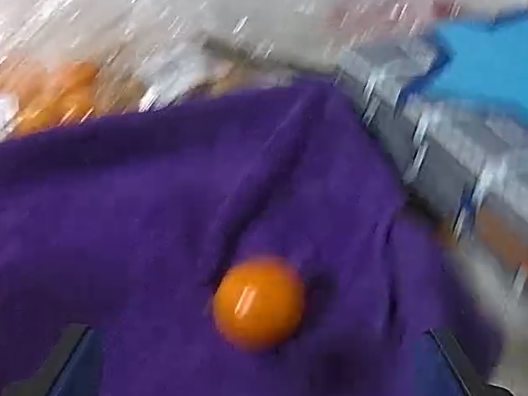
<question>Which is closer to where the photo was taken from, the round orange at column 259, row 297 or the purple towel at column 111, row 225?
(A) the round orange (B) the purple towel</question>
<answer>A</answer>
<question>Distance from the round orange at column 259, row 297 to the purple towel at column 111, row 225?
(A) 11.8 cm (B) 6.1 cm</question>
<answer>A</answer>
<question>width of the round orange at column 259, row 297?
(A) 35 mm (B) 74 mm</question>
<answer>A</answer>
